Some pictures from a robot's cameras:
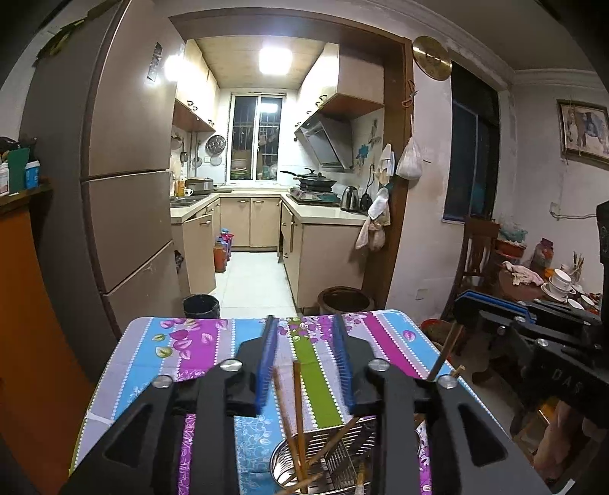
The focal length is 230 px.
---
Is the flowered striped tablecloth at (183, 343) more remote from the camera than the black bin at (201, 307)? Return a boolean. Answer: false
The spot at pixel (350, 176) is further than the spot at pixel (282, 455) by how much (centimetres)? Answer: 189 cm
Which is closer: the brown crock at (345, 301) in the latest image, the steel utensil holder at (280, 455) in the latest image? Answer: the steel utensil holder
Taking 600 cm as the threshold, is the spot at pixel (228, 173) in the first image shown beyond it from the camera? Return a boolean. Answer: false
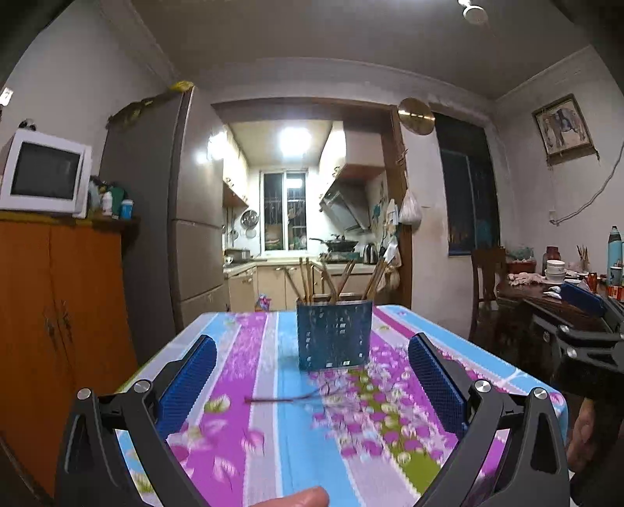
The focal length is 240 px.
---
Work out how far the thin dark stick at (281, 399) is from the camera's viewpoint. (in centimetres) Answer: 35 cm
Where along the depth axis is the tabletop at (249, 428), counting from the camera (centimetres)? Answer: 27 cm
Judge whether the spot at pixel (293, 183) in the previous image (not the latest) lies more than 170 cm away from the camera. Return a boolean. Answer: true
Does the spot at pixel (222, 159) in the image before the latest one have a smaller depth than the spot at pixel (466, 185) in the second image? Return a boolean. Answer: false
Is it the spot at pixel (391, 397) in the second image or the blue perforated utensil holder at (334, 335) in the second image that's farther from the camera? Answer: the blue perforated utensil holder at (334, 335) in the second image
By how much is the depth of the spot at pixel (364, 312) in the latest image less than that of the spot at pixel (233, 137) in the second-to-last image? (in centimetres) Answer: 249 cm
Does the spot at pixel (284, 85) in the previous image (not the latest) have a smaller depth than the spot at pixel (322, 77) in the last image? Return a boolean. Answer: false
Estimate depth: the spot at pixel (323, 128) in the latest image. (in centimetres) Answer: 242 cm
